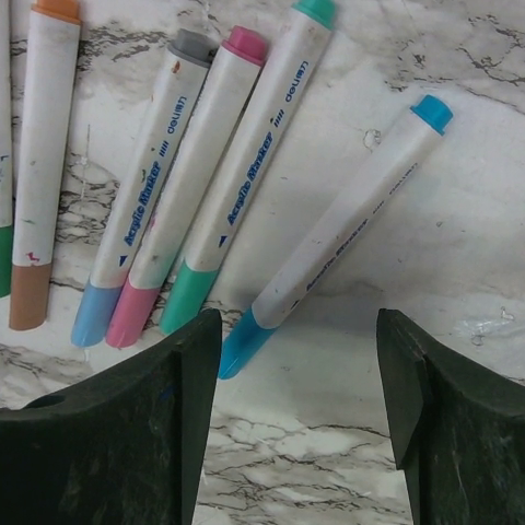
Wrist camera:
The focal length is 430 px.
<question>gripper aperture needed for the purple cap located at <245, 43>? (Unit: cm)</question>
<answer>1.1</answer>
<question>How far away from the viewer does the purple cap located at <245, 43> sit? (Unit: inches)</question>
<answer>4.8</answer>
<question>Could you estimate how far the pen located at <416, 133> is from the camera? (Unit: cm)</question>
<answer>12.6</answer>
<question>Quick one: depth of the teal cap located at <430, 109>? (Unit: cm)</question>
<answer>12.3</answer>
